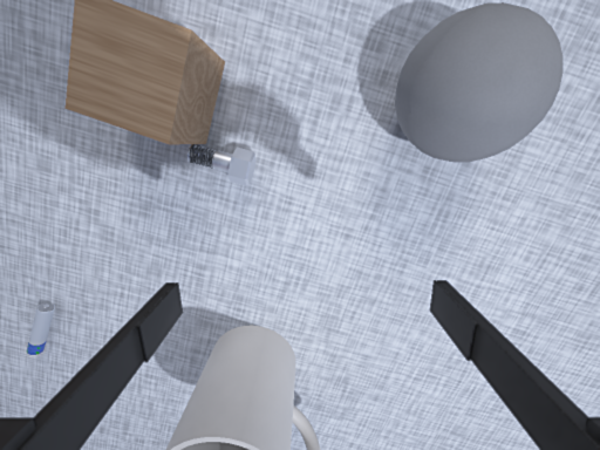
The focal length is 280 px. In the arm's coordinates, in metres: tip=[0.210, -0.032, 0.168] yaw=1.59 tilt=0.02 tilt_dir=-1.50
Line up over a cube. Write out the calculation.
Cube: pixel (142, 73)
Spot straight below the gripper: (307, 217)
Gap right in the picture ≈ -0.072 m
Gap up in the picture ≈ 0.079 m
Picture right, in the arm's axes = (cos(yaw), sin(yaw)) = (cos(1.59), sin(1.59)) = (-0.019, 1.000)
Picture up, in the arm's axes = (-sin(yaw), cos(yaw)) = (-1.000, -0.019)
Move = gap right × picture right + gap up × picture up = -0.072 × (-0.019, 1.000) + 0.079 × (-1.000, -0.019) = (-0.078, -0.074) m
Target = tip + move = (0.210, -0.032) + (-0.078, -0.074) = (0.132, -0.106) m
Distance to move = √((-0.078)² + (-0.074)²) = 0.108 m
Lined up to begin with (within 0.02 m)? 0.108 ≥ 0.02, so no
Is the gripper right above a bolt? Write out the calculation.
Bolt: pixel (225, 162)
Spot straight below the gripper: (307, 217)
Gap right in the picture ≈ -0.049 m
Gap up in the picture ≈ 0.038 m
Picture right, in the arm's axes = (cos(yaw), sin(yaw)) = (cos(1.59), sin(1.59)) = (-0.019, 1.000)
Picture up, in the arm's axes = (-sin(yaw), cos(yaw)) = (-1.000, -0.019)
Move = gap right × picture right + gap up × picture up = -0.049 × (-0.019, 1.000) + 0.038 × (-1.000, -0.019) = (-0.037, -0.050) m
Target = tip + move = (0.210, -0.032) + (-0.037, -0.050) = (0.173, -0.082) m
Distance to move = √((-0.037)² + (-0.050)²) = 0.062 m
Lined up (within 0.02 m)? 0.062 ≥ 0.02, so no
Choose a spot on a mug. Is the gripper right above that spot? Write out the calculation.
Mug: pixel (244, 396)
Spot straight below the gripper: (307, 217)
Gap right in the picture ≈ -0.036 m
Gap up in the picture ≈ -0.086 m
Picture right, in the arm's axes = (cos(yaw), sin(yaw)) = (cos(1.59), sin(1.59)) = (-0.019, 1.000)
Picture up, in the arm's axes = (-sin(yaw), cos(yaw)) = (-1.000, -0.019)
Move = gap right × picture right + gap up × picture up = -0.036 × (-0.019, 1.000) + (-0.086) × (-1.000, -0.019) = (0.087, -0.034) m
Target = tip + move = (0.210, -0.032) + (0.087, -0.034) = (0.297, -0.066) m
Distance to move = √(0.087² + (-0.034)²) = 0.093 m
Lined up (within 0.02 m)? 0.093 ≥ 0.02, so no
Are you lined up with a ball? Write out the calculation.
Ball: pixel (478, 82)
Spot straight below the gripper: (307, 217)
Gap right in the picture ≈ 0.065 m
Gap up in the picture ≈ 0.070 m
Picture right, in the arm's axes = (cos(yaw), sin(yaw)) = (cos(1.59), sin(1.59)) = (-0.019, 1.000)
Picture up, in the arm's axes = (-sin(yaw), cos(yaw)) = (-1.000, -0.019)
Move = gap right × picture right + gap up × picture up = 0.065 × (-0.019, 1.000) + 0.070 × (-1.000, -0.019) = (-0.071, 0.064) m
Target = tip + move = (0.210, -0.032) + (-0.071, 0.064) = (0.139, 0.032) m
Distance to move = √((-0.071)² + 0.064²) = 0.096 m
Lined up (within 0.02 m)? 0.096 ≥ 0.02, so no
